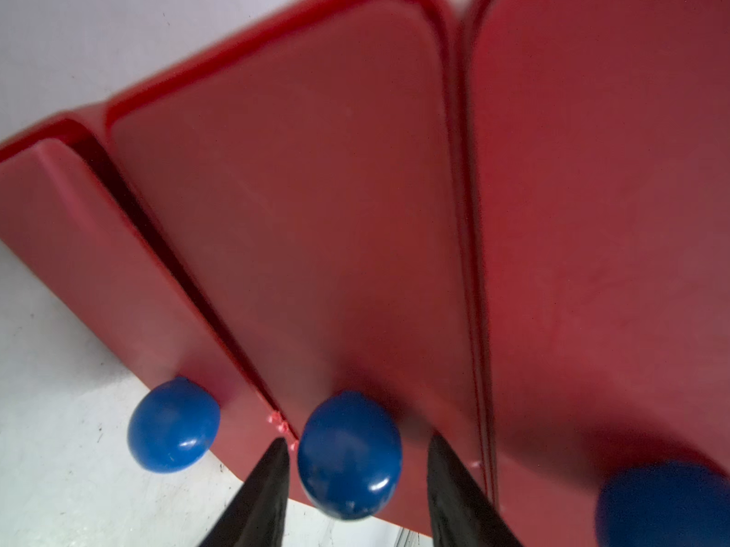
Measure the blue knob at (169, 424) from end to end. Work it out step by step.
Real size ≈ 2.9 cm
Edge pixels: (143, 398), (201, 456)
Size in the image = √((201 − 143)² + (456 − 398)²) = 82 px
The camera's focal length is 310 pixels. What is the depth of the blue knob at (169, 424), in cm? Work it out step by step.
Distance from the camera = focal length × real size ÷ size in the image = 310 × 2.9 ÷ 82 = 11.0 cm
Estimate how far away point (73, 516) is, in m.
0.121
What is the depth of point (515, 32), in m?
0.037
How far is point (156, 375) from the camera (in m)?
0.129
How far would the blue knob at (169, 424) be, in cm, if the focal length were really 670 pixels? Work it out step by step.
Distance from the camera = focal length × real size ÷ size in the image = 670 × 2.9 ÷ 82 = 23.7 cm
